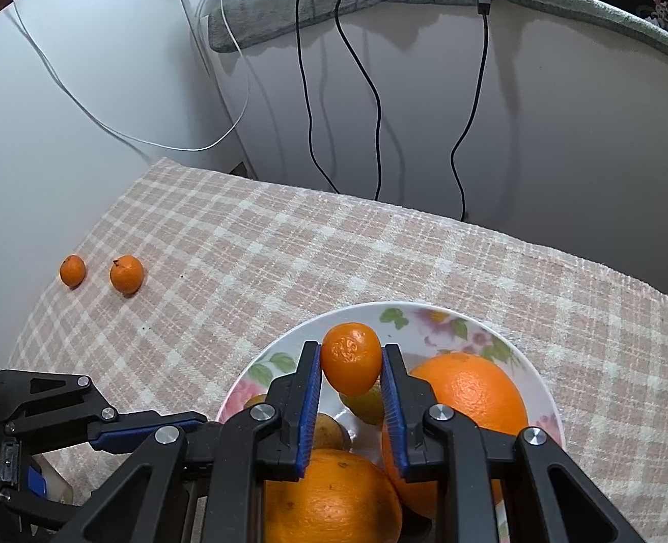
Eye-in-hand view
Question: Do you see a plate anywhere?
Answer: yep

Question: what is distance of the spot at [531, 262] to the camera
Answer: about 0.202 meters

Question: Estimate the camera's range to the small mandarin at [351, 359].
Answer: about 0.110 meters

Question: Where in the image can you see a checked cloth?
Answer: [345, 257]

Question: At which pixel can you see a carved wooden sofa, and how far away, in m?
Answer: can't see any carved wooden sofa

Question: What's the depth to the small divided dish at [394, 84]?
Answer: not found

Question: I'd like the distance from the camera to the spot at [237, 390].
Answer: about 0.156 meters

